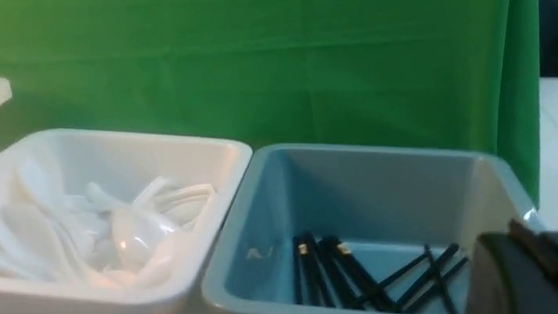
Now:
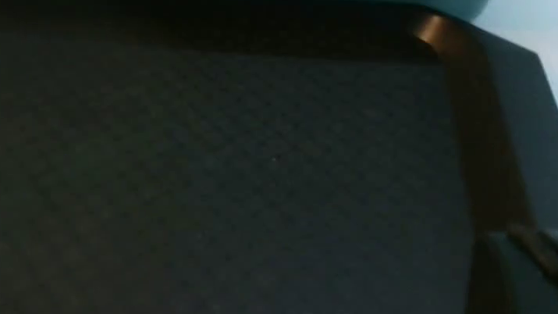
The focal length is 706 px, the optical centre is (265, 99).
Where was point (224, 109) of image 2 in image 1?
out of view
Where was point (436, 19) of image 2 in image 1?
out of view
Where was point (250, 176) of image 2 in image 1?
out of view
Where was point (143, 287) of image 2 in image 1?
out of view
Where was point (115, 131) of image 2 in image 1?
out of view
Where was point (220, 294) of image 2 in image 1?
out of view
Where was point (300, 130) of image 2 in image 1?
out of view
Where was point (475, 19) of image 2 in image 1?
out of view
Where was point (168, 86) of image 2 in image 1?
out of view
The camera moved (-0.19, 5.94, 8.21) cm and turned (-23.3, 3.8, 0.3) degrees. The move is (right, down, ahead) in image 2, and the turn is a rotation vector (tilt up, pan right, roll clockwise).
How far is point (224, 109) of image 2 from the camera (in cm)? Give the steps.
Same point in image 1: out of view, so can't triangulate
Depth ≈ 35.8 cm
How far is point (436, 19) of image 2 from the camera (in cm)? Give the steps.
Same point in image 1: out of view, so can't triangulate
Depth ≈ 39.7 cm
